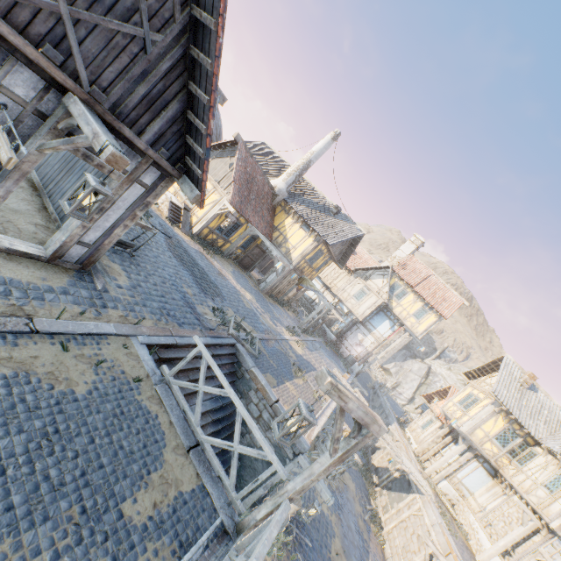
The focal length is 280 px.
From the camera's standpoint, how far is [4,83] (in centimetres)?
350

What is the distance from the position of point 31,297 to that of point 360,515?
18718mm

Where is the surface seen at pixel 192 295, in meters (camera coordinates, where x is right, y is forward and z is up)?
(-3.17, 10.09, -0.55)

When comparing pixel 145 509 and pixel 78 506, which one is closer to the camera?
pixel 78 506

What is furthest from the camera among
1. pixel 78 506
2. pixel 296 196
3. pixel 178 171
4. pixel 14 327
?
pixel 296 196

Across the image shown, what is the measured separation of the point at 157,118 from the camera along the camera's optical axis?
182 inches

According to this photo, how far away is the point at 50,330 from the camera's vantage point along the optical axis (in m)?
4.46

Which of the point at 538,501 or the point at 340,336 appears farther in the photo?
the point at 340,336

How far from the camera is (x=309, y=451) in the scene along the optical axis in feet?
49.1

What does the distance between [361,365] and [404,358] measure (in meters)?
37.9

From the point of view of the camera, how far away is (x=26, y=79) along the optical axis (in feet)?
11.8

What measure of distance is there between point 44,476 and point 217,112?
24697 millimetres

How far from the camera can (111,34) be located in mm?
3578

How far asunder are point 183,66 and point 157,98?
2.08 feet

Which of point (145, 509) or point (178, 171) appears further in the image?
point (178, 171)

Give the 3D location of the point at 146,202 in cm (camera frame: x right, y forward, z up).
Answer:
(-286, 600, 168)

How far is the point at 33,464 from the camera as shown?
3.16 m

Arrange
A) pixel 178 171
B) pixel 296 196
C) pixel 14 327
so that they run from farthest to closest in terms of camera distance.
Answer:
pixel 296 196 → pixel 178 171 → pixel 14 327

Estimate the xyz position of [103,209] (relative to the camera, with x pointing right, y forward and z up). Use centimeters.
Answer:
(-343, 545, 139)

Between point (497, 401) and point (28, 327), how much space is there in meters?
23.7

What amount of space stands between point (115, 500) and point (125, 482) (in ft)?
0.85

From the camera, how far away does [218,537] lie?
4.32 meters

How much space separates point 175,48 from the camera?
13.4ft
